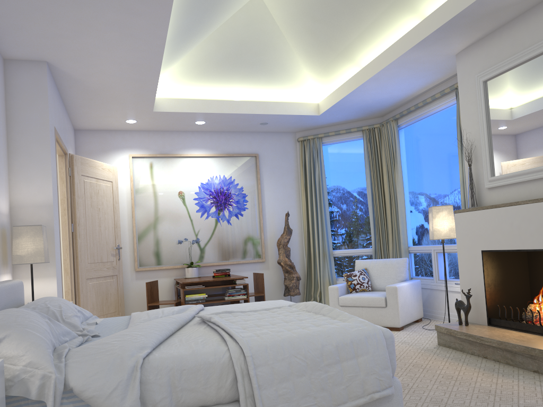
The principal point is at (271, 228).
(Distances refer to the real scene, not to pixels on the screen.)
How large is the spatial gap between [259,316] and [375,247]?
3.80 m

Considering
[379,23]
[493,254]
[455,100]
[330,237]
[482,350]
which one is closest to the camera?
[482,350]

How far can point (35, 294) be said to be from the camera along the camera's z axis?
360 centimetres

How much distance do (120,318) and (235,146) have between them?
3.62 metres

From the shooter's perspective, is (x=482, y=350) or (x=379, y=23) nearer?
(x=482, y=350)

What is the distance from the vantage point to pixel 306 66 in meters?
5.38

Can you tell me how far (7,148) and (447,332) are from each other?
3746 millimetres

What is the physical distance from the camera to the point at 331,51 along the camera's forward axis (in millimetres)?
4897

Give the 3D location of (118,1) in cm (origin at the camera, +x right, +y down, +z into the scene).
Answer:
(-95, -141, 291)

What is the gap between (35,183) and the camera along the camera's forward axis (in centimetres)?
364

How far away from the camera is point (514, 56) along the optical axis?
348 cm

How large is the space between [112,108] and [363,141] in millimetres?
3096

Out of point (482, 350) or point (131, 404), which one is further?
point (482, 350)

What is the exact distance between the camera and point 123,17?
3.11 meters

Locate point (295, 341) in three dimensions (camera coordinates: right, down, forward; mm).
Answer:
(103, 483, 2010)

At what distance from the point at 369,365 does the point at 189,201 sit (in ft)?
14.4

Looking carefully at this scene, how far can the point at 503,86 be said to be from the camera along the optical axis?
362 cm

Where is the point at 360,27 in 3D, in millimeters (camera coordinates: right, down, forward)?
(824, -1870, 4357)

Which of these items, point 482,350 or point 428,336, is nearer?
point 482,350

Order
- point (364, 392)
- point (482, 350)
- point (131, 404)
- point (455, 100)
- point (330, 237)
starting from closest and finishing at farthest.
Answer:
point (131, 404), point (364, 392), point (482, 350), point (455, 100), point (330, 237)

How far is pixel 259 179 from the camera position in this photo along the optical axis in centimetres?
635

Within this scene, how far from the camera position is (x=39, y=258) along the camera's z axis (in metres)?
3.31

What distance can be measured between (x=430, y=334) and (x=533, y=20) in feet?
8.98
